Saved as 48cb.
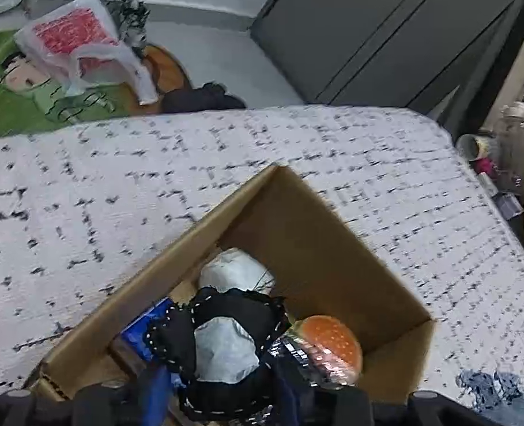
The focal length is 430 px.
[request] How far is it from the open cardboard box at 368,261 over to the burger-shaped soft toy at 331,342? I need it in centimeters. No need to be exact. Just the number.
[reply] 6
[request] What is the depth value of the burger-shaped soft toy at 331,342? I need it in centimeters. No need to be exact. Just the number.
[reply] 28
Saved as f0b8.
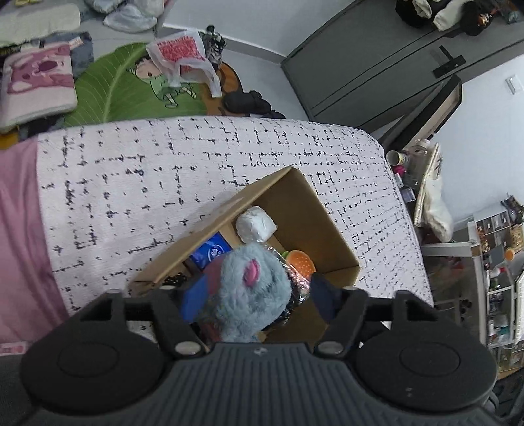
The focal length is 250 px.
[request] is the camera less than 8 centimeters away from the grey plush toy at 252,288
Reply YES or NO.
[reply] NO.
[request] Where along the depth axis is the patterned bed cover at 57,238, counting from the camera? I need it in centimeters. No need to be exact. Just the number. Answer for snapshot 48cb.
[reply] 25
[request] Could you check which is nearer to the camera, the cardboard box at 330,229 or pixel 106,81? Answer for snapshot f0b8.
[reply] cardboard box at 330,229
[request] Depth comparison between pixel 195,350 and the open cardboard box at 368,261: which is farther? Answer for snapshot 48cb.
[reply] open cardboard box at 368,261
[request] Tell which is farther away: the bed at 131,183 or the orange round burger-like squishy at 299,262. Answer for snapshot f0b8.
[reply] orange round burger-like squishy
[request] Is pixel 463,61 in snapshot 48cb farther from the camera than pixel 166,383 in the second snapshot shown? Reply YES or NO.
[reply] YES.
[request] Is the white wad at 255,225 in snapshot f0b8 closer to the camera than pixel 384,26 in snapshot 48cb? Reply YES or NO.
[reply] YES.
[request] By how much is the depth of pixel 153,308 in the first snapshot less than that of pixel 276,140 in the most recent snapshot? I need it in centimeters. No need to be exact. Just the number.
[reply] 14
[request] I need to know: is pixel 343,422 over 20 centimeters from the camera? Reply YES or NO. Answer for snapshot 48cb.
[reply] NO.
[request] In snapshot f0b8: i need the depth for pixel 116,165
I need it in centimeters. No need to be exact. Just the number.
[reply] 22
